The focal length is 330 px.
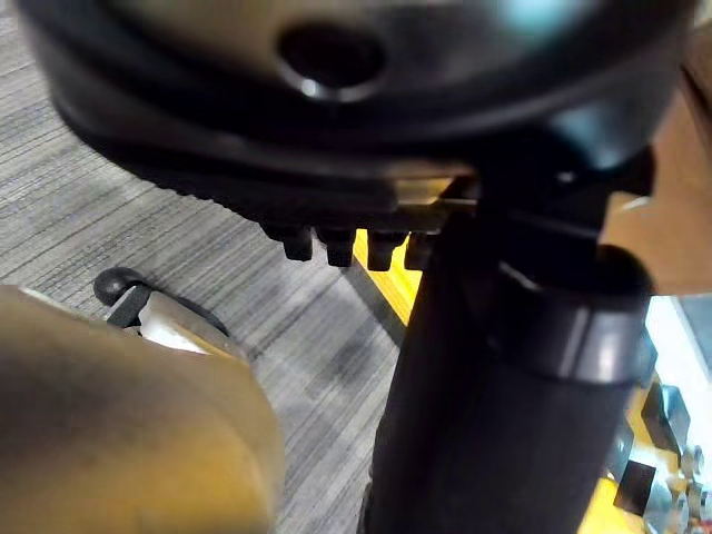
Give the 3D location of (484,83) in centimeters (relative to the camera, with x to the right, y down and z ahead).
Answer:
(1.5, -2.7, 4.3)

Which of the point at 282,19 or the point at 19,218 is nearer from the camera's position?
the point at 282,19

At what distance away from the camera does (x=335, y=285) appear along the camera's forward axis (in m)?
0.67

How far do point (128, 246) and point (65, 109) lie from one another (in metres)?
0.58

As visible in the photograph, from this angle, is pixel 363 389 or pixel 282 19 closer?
pixel 282 19

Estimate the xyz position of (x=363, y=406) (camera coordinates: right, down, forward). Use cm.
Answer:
(-1.6, 24.8, 69.6)

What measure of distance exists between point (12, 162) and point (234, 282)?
355mm

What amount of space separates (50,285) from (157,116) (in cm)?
63.1

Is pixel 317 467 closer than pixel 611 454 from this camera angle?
No

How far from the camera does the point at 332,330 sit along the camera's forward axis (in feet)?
2.19

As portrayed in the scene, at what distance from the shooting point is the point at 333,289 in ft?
2.21

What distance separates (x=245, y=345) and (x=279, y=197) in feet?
1.90

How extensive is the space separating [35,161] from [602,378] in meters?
0.73

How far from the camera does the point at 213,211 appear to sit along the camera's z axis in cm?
57.9

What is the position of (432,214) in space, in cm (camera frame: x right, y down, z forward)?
(1.3, -1.6, 7.0)

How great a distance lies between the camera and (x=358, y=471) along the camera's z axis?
27.06 inches

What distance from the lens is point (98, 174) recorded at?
52.0 centimetres

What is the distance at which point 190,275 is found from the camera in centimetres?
56.0

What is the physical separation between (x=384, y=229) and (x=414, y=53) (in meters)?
0.04

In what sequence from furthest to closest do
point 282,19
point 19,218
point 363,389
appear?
point 363,389 → point 19,218 → point 282,19

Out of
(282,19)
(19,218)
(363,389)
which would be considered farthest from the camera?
(363,389)

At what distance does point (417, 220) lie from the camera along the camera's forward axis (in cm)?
7.3

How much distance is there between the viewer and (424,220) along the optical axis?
2.87 inches
